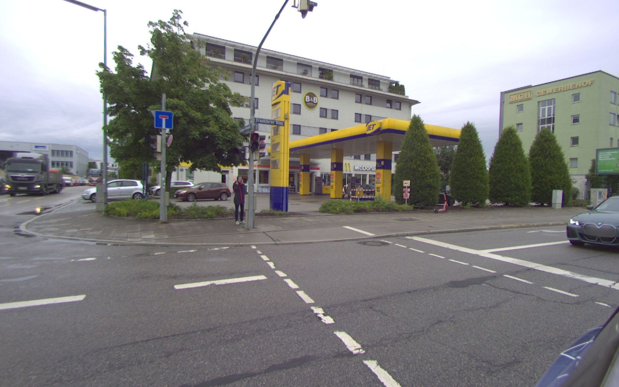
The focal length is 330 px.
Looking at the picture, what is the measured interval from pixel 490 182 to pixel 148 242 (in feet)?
81.0

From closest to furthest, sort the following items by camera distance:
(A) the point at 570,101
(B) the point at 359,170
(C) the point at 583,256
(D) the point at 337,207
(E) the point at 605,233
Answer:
(C) the point at 583,256 < (E) the point at 605,233 < (D) the point at 337,207 < (B) the point at 359,170 < (A) the point at 570,101

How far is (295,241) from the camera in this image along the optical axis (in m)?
9.35

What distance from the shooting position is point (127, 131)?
524 inches

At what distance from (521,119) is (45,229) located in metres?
69.4

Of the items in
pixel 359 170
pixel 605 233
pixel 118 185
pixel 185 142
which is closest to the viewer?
pixel 605 233

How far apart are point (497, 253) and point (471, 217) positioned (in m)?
8.87

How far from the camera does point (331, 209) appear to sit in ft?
53.9

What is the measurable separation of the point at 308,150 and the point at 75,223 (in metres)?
24.8

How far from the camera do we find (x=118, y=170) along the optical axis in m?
35.5

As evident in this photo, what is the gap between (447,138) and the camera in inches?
935

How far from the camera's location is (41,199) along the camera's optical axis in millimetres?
23968

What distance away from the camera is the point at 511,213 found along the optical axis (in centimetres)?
1900

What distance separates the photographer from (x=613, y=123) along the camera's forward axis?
51.3 metres

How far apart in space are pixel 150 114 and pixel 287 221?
6.60 m

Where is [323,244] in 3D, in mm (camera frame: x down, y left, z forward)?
(1321, -388, 8954)

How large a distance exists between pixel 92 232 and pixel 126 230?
116cm

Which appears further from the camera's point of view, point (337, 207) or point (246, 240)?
point (337, 207)

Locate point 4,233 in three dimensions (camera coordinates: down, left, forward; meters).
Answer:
(1.14, 8.96, 9.61)

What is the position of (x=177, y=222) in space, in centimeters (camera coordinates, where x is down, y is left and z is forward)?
(101, 474, 1182)

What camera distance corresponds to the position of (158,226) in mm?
11111

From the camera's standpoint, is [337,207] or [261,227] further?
[337,207]

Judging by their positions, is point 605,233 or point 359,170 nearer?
point 605,233
